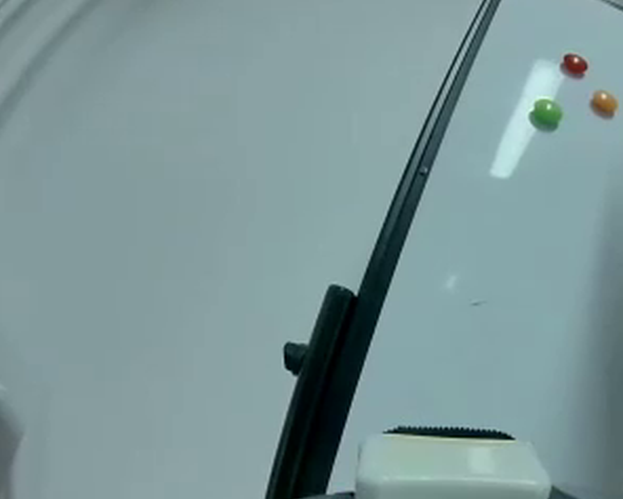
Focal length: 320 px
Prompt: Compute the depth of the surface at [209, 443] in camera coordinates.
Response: 0.227 metres

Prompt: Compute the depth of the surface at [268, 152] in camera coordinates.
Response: 0.309 metres

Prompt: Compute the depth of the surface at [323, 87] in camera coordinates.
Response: 0.326 metres

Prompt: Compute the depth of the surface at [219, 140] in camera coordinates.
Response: 0.335 metres

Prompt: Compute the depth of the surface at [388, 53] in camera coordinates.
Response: 0.327 metres

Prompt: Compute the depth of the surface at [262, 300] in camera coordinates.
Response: 0.255 metres

